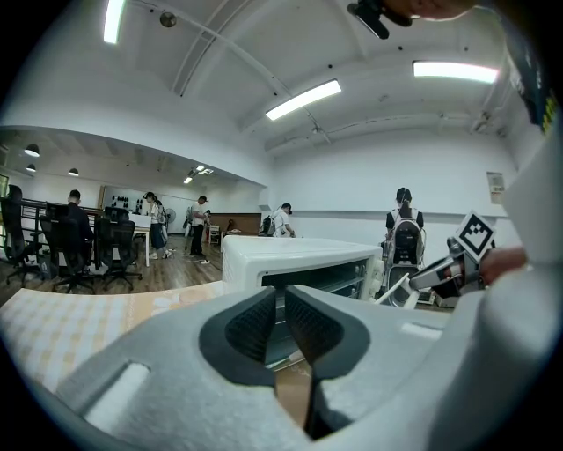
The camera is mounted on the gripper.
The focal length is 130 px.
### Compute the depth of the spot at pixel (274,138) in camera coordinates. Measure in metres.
about 3.13m

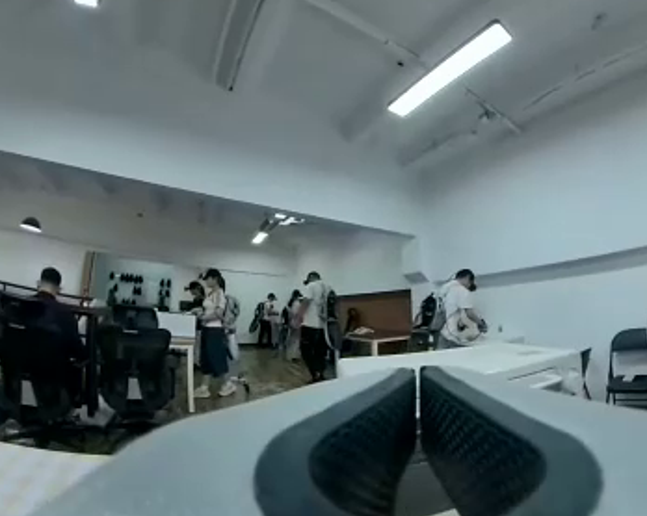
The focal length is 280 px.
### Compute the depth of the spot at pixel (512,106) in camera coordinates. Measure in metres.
about 2.13m

